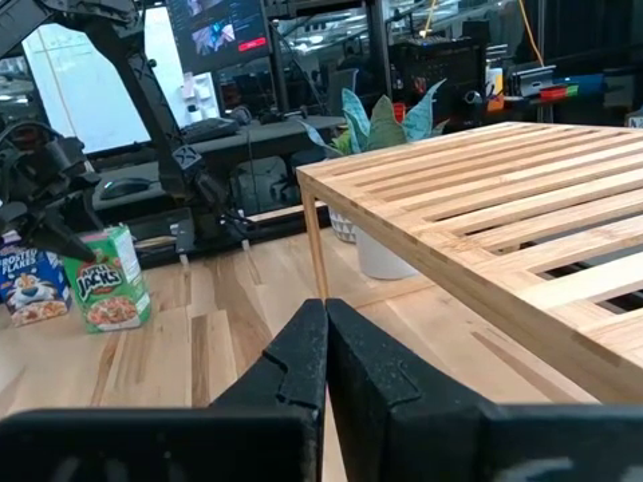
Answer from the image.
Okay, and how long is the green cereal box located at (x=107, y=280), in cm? 12.7
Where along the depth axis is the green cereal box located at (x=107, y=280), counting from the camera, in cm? 53.0
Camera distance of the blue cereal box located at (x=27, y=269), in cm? 58.9
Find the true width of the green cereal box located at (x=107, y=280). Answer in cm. 8.3
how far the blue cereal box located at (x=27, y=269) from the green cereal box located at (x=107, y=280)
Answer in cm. 14.8
